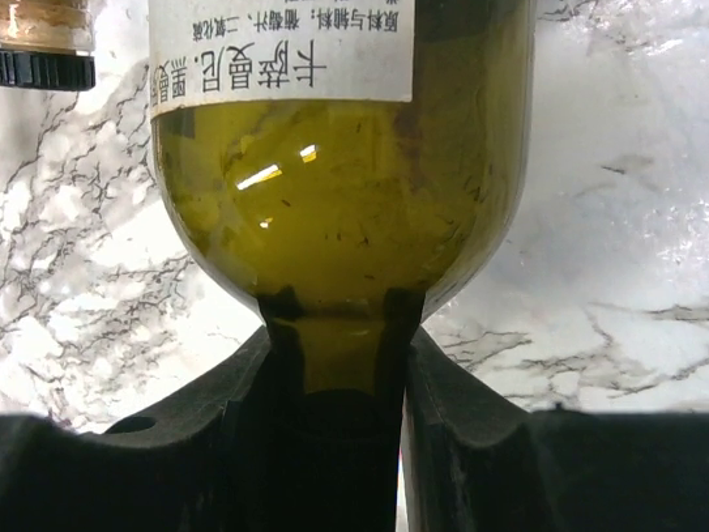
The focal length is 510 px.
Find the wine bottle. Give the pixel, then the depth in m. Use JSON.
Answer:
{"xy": [336, 177], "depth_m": 0.077}

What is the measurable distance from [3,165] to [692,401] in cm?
32.1

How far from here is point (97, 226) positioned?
0.816ft

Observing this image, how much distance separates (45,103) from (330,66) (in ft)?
0.724

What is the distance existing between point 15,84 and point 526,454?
0.546 feet

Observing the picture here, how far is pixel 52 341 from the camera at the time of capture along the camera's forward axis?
291mm

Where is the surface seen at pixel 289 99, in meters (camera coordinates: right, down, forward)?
(-0.009, -0.024, 0.074)

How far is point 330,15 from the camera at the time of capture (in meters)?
0.071

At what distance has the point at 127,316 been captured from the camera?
0.261 m

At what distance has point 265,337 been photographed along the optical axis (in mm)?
123

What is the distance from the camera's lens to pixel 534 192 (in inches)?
6.55

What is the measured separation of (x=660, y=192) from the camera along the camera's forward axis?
0.499ft

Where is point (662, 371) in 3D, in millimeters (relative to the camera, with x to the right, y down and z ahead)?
(104, 36, 168)

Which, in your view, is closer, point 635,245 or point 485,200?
point 485,200

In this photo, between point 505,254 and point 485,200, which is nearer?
point 485,200

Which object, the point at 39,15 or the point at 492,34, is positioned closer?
the point at 492,34

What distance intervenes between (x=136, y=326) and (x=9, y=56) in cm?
14.8

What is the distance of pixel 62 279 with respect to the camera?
0.271 meters
